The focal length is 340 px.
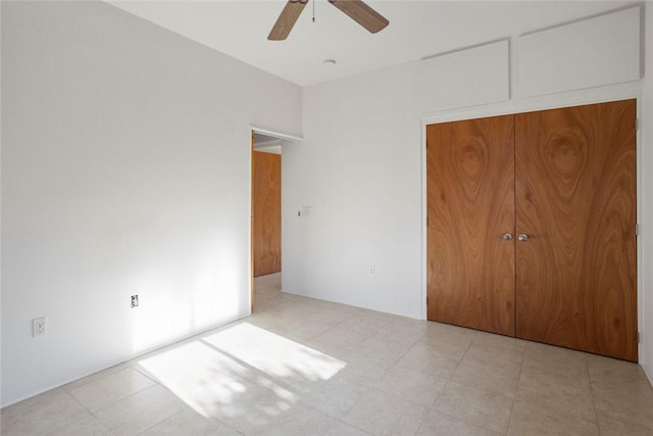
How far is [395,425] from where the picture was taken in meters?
1.93

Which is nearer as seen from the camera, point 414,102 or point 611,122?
point 611,122

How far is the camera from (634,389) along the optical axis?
229 centimetres

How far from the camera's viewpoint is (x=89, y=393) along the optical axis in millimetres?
2273

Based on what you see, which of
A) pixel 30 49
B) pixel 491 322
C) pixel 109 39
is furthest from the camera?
pixel 491 322

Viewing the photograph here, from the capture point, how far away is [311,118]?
4.46 meters

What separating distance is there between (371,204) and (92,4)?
119 inches

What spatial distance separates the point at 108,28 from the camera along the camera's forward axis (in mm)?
2619

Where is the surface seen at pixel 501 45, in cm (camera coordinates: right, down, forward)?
(158, -155, 310)

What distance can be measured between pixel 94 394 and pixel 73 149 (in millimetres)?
1670

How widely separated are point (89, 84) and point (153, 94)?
487 millimetres

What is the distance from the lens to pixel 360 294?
4098mm

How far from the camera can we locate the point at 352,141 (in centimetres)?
410

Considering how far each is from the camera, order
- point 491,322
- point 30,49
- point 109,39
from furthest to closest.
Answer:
point 491,322
point 109,39
point 30,49

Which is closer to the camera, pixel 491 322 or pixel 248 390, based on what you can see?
pixel 248 390

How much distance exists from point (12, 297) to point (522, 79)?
4.17 m

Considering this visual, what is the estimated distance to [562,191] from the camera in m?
2.92

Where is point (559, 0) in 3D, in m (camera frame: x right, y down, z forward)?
(1.73, -1.61, 2.55)

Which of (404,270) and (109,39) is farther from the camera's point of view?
(404,270)

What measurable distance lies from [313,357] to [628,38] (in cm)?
345

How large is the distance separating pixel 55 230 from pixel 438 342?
3.11m

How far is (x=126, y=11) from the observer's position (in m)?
2.71

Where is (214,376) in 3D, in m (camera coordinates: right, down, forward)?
(-0.81, 1.15, 2.50)
